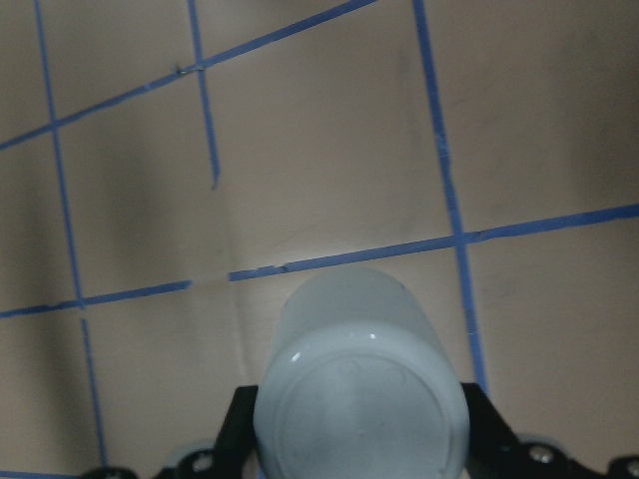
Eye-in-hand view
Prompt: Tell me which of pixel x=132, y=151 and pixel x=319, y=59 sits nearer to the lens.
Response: pixel x=319, y=59

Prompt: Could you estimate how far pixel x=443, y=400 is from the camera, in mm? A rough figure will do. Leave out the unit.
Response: 129

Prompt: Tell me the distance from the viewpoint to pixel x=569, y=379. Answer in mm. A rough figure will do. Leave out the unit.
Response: 388

